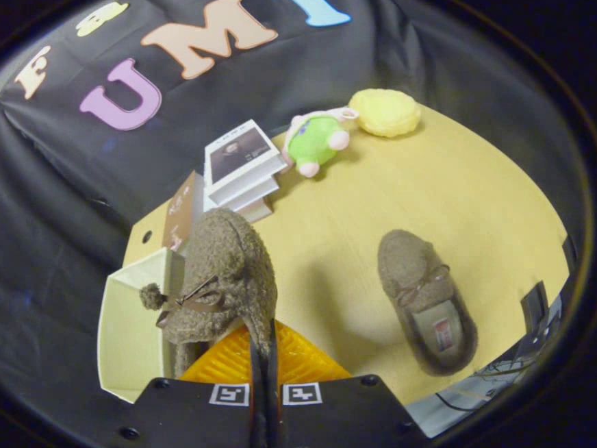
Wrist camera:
Operator: How far would I have to move to get from the green plush toy located at (315,139) to the fuzzy brown slipper located at (223,283) in a straight line?
1) 392 mm
2) 788 mm
Robot: 1
Operator: At what distance from the camera does the open cream storage box located at (127,325) appear?
1) 187 mm
2) 420 mm
3) 280 mm
4) 125 mm
Robot: 3
Operator: Depth to the yellow round cushion located at (383,112), please.
1) 659 mm
2) 1040 mm
3) 417 mm
Robot: 3
Operator: Of the two, the green plush toy located at (315,139) and the spot at (422,101), which one is farther back?
1) the spot at (422,101)
2) the green plush toy located at (315,139)
Robot: 1
Operator: What's the range from the camera to the fuzzy brown slipper located at (223,283)?
1) 55 mm
2) 118 mm
Robot: 2
Operator: Nearer to camera: the spot at (420,124), or the spot at (282,394)?
1) the spot at (282,394)
2) the spot at (420,124)
Robot: 1
